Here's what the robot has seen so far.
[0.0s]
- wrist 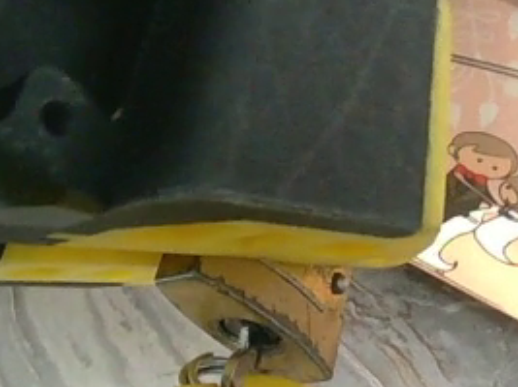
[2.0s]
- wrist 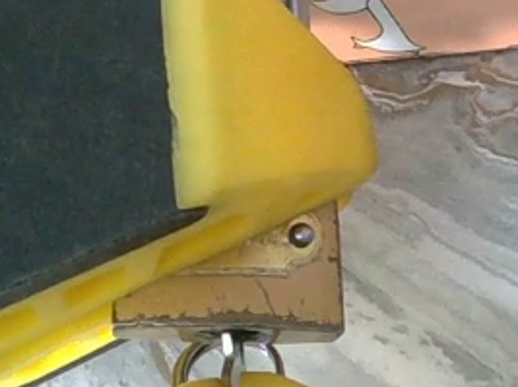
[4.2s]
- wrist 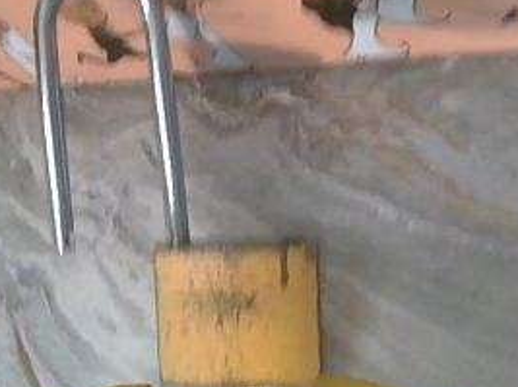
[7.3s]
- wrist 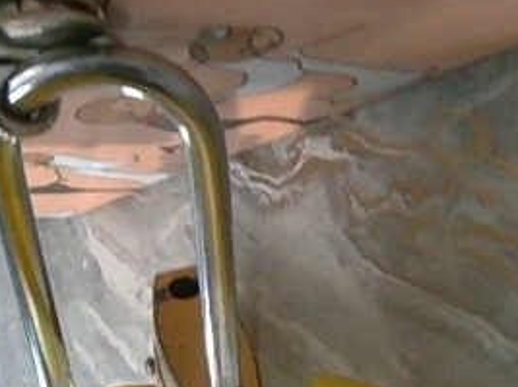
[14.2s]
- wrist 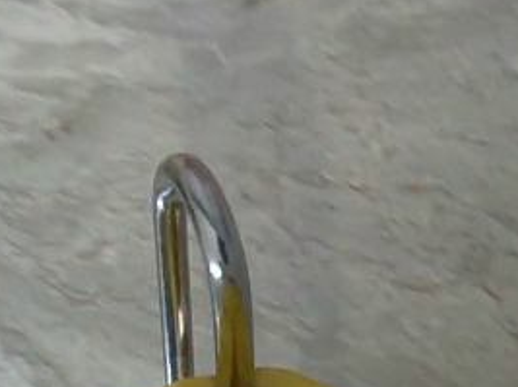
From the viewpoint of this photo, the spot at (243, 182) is 0.156 m away.
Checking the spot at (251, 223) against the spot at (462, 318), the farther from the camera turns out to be the spot at (251, 223).
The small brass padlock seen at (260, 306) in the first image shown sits 0.094 m from the camera.
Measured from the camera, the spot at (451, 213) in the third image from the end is 0.143 m away.
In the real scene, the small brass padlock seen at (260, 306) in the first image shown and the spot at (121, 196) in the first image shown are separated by 0.039 m, point to point.
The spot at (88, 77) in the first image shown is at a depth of 0.061 m.
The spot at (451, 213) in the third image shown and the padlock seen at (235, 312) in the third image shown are 0.044 m apart.
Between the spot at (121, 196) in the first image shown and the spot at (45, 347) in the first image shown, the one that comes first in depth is the spot at (121, 196) in the first image shown.
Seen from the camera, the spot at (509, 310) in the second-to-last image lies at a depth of 0.091 m.
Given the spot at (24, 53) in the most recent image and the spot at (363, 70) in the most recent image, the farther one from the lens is the spot at (24, 53) in the most recent image.
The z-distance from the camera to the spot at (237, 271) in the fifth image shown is 0.092 m.
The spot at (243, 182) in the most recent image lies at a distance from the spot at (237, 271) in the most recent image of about 0.066 m.
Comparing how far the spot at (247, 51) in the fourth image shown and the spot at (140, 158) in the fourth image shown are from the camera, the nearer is the spot at (247, 51) in the fourth image shown.
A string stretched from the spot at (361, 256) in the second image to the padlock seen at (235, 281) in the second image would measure 0.065 m.
